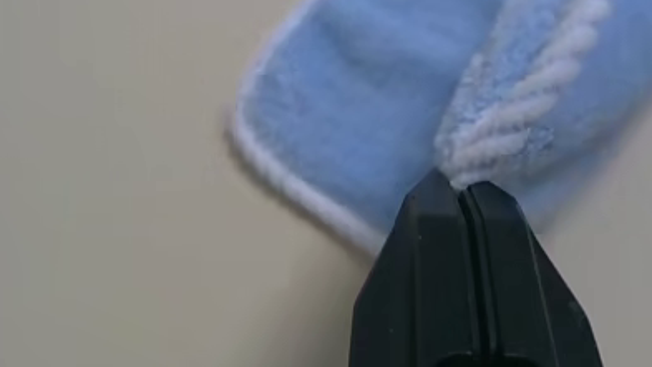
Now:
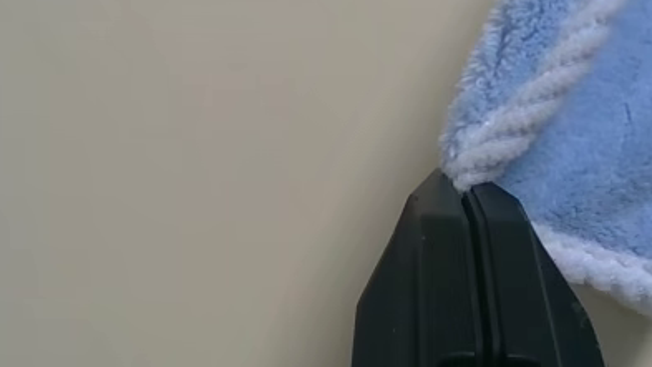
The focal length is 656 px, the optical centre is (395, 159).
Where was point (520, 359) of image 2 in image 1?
on the gripper
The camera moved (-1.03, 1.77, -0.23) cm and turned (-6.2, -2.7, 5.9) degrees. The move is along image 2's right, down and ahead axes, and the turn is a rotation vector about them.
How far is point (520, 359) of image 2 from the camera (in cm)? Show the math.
Match in image 1: it moves with the camera, so can't triangulate
Depth ≈ 8.1 cm
